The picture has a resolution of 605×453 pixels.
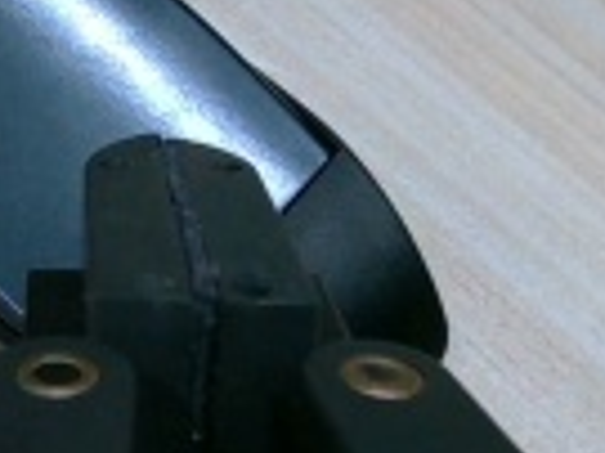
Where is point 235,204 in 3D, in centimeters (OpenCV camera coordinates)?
(-0.6, -0.2, 8.9)

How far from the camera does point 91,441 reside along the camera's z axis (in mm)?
63

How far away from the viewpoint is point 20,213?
0.361ft

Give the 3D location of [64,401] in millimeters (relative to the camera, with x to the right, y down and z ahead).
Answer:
(-16, 12, 66)

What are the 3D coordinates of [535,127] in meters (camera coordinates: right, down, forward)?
(0.032, -0.014, 0.149)

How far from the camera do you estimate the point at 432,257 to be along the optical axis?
13.7 centimetres

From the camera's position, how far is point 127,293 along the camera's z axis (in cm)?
7.6

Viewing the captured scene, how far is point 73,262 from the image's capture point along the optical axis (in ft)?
0.296

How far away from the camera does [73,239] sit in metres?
0.095

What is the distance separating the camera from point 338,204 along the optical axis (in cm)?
9.9

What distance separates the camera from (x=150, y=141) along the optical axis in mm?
93

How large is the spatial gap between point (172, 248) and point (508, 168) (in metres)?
0.075

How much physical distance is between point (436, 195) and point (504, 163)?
1.1cm

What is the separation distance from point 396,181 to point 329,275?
0.155ft

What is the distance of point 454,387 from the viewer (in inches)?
2.96
